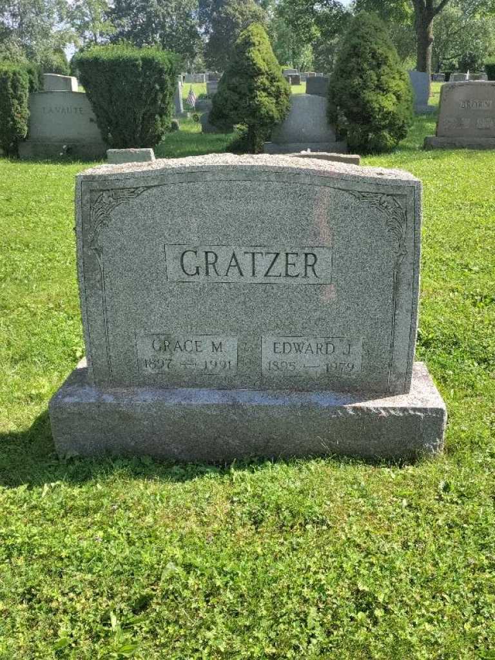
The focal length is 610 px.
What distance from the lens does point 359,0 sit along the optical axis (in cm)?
2023

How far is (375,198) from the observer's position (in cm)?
308

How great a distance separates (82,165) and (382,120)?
640 cm

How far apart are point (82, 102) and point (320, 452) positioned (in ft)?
42.9

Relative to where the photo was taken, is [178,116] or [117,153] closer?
[117,153]

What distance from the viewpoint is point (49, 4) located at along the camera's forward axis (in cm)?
5884

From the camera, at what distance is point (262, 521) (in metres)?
2.95

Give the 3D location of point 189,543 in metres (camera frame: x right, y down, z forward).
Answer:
(-0.26, 0.98, 2.79)

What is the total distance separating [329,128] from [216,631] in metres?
12.9

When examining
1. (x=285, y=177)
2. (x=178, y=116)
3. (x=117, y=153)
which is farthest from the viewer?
(x=178, y=116)

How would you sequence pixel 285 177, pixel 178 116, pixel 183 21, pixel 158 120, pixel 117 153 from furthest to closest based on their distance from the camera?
1. pixel 183 21
2. pixel 178 116
3. pixel 158 120
4. pixel 117 153
5. pixel 285 177

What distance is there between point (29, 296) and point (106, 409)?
2903mm

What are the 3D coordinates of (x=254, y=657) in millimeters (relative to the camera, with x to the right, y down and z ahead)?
(25, 1234, 2295)

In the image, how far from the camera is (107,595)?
2.55 m

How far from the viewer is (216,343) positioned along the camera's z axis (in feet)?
11.2

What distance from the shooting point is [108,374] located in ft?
11.5

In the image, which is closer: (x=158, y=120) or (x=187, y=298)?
(x=187, y=298)

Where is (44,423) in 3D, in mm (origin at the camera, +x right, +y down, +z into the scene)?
(-1306, 604, 3928)

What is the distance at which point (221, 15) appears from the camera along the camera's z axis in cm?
5303

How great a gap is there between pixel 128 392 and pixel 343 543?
146cm

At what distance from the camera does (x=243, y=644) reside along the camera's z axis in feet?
7.67

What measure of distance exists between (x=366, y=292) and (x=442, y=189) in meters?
6.46

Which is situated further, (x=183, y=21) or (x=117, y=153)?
(x=183, y=21)
